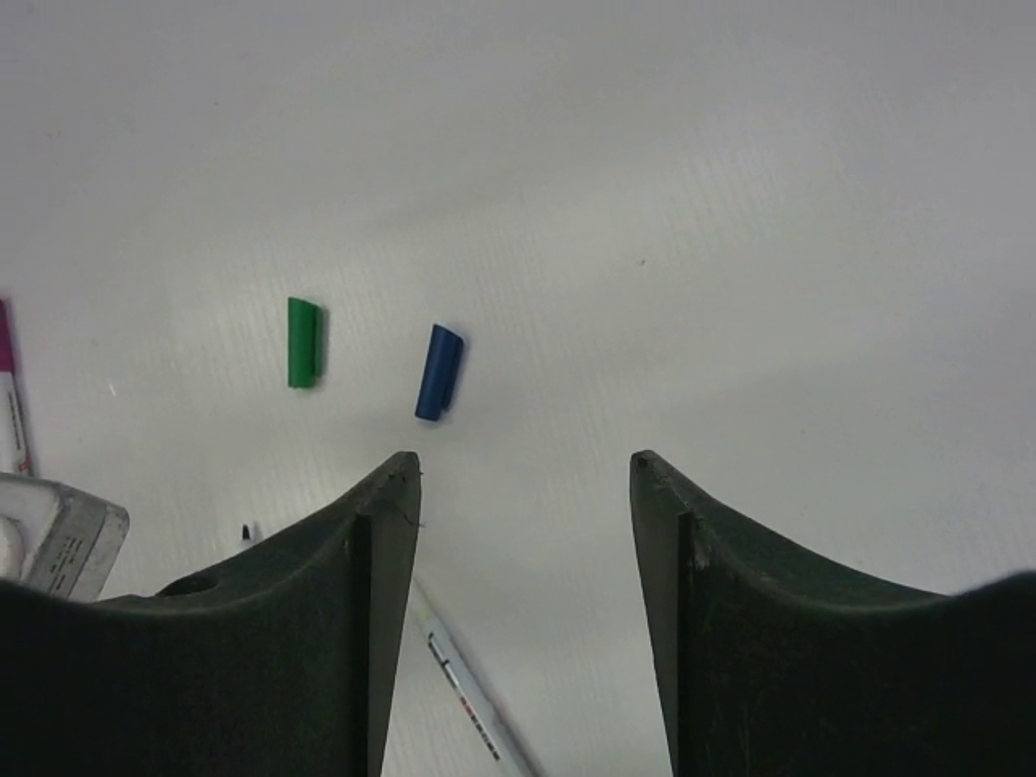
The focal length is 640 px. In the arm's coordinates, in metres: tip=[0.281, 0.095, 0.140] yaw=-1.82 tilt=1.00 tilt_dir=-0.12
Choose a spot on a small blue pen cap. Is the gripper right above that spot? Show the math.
Small blue pen cap: at (447, 347)
Where the gripper would land: (587, 460)
Gap right in the picture ≈ -0.058 m
Gap up in the picture ≈ 0.050 m
Picture right, in the arm's axes = (cos(yaw), sin(yaw)) = (cos(-1.82), sin(-1.82)) = (-0.247, -0.969)
Picture up, in the arm's axes = (-sin(yaw), cos(yaw)) = (0.969, -0.247)
Move = gap right × picture right + gap up × picture up = -0.058 × (-0.247, -0.969) + 0.050 × (0.969, -0.247) = (0.063, 0.044) m
New position = tip + move = (0.281, 0.095) + (0.063, 0.044) = (0.344, 0.139) m
Length of the move = √(0.063² + 0.044²) = 0.077 m
Lined up (within 0.02 m)? 0.077 ≥ 0.02, so no
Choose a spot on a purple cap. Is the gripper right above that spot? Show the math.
Purple cap: at (5, 327)
Where the gripper would land: (587, 460)
Gap right in the picture ≈ -0.301 m
Gap up in the picture ≈ 0.071 m
Picture right, in the arm's axes = (cos(yaw), sin(yaw)) = (cos(-1.82), sin(-1.82)) = (-0.247, -0.969)
Picture up, in the arm's axes = (-sin(yaw), cos(yaw)) = (0.969, -0.247)
Move = gap right × picture right + gap up × picture up = -0.301 × (-0.247, -0.969) + 0.071 × (0.969, -0.247) = (0.143, 0.274) m
New position = tip + move = (0.281, 0.095) + (0.143, 0.274) = (0.424, 0.369) m
Length of the move = √(0.143² + 0.274²) = 0.309 m
Lined up (within 0.02 m)? 0.309 ≥ 0.02, so no
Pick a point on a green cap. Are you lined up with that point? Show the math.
Green cap: at (303, 314)
Where the gripper would land: (587, 460)
Gap right in the picture ≈ -0.126 m
Gap up in the picture ≈ 0.067 m
Picture right, in the arm's axes = (cos(yaw), sin(yaw)) = (cos(-1.82), sin(-1.82)) = (-0.247, -0.969)
Picture up, in the arm's axes = (-sin(yaw), cos(yaw)) = (0.969, -0.247)
Move = gap right × picture right + gap up × picture up = -0.126 × (-0.247, -0.969) + 0.067 × (0.969, -0.247) = (0.096, 0.106) m
New position = tip + move = (0.281, 0.095) + (0.096, 0.106) = (0.377, 0.201) m
Length of the move = √(0.096² + 0.106²) = 0.143 m
Lined up (within 0.02 m)? 0.143 ≥ 0.02, so no
